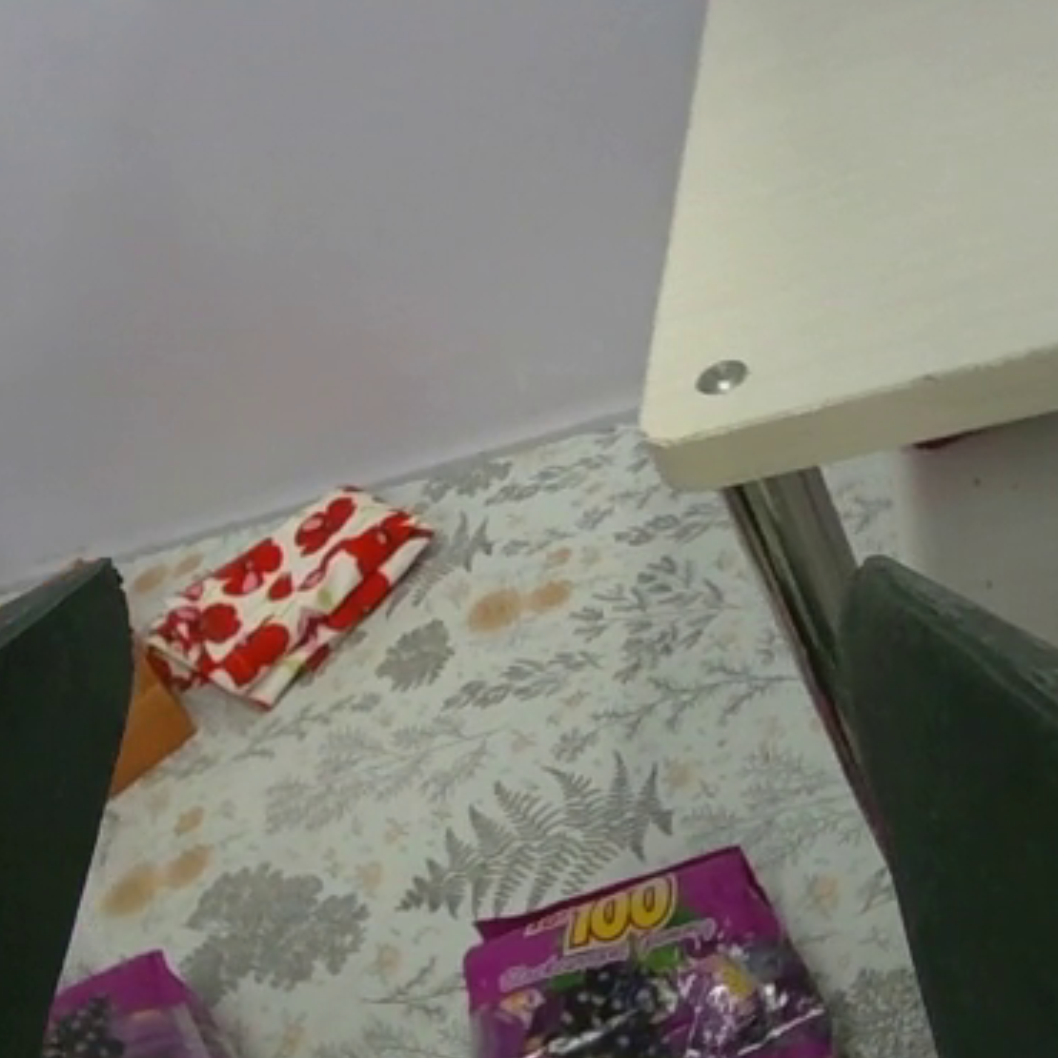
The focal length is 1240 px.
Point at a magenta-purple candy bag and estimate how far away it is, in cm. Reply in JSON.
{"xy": [135, 1050], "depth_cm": 56.2}
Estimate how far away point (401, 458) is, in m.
1.047
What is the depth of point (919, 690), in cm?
12.0
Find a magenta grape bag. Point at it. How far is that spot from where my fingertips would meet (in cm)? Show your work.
Where the fingertips would meet: pixel (482, 587), depth ~ 14.9 cm
Magenta grape bag: pixel (641, 990), depth ~ 49.2 cm
Ahead = object depth - fingertip depth = 49.2 - 14.9 = 34.3 cm
Right of the fingertips ~ 6.2 cm
Down from the fingertips ~ 20.4 cm
Straight-line distance = sqrt(ahead**2 + right**2 + down**2) = sqrt(34.3**2 + 6.2**2 + 20.4**2) = 40.4 cm
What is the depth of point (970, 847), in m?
0.108
